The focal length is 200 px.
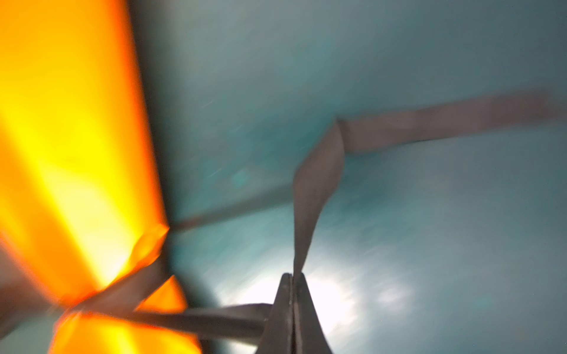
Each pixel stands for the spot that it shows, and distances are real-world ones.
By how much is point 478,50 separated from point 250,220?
226 mm

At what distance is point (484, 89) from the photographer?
15.3 centimetres

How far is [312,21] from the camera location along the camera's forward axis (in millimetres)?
177

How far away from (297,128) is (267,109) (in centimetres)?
3.3

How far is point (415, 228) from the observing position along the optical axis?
0.157m

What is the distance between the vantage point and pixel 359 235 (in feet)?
0.538

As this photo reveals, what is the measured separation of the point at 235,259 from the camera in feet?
0.591

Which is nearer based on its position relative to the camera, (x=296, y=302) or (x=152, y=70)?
(x=296, y=302)

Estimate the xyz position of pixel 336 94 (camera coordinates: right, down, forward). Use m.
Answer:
(0.041, -0.064, 0.171)

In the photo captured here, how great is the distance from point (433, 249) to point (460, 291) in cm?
3.3

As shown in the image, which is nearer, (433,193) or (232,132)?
(433,193)

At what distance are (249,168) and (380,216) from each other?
0.118 metres

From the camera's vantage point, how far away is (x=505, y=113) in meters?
0.150

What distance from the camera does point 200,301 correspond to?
184 millimetres

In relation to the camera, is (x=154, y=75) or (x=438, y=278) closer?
(x=438, y=278)

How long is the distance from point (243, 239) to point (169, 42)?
19.8cm

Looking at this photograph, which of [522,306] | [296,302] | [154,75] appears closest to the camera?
[296,302]

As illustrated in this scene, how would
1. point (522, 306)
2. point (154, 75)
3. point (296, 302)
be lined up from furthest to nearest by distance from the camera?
point (154, 75)
point (522, 306)
point (296, 302)

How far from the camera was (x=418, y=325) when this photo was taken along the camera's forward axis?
6.05 inches

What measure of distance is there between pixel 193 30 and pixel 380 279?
27.4cm

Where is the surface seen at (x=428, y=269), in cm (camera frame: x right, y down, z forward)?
(10.8, 7.0, 15.4)

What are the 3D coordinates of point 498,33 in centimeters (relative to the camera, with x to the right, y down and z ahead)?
(16.1, -10.2, 15.3)

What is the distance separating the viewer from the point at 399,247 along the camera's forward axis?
15.8cm
